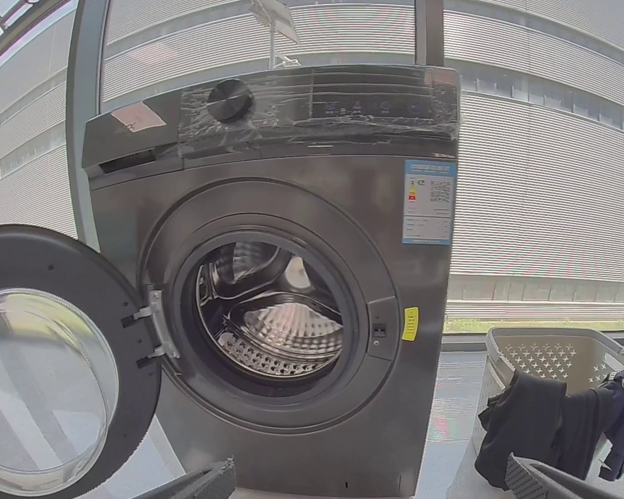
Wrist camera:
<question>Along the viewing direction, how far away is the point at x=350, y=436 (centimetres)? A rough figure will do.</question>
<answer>46cm</answer>
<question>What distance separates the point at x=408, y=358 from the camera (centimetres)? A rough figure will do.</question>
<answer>41cm</answer>
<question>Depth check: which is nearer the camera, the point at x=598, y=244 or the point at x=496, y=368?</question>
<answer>the point at x=496, y=368</answer>
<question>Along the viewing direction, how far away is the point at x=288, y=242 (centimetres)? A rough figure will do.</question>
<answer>41cm</answer>
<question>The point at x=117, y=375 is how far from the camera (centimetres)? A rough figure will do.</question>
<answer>42cm</answer>
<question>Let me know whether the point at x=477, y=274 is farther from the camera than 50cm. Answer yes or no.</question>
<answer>yes</answer>
